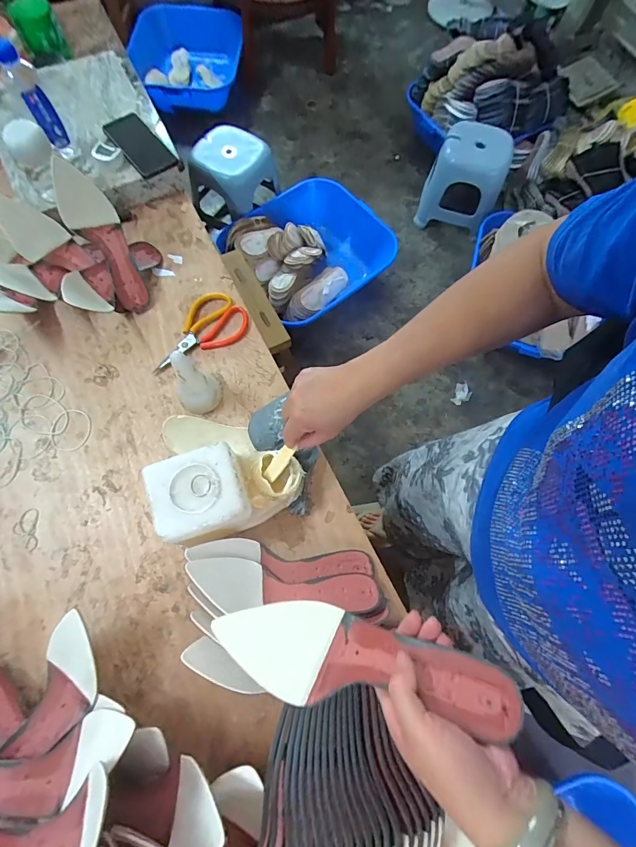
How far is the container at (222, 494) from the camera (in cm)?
54.9
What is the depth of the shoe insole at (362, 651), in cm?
34.6
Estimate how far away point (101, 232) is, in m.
0.628
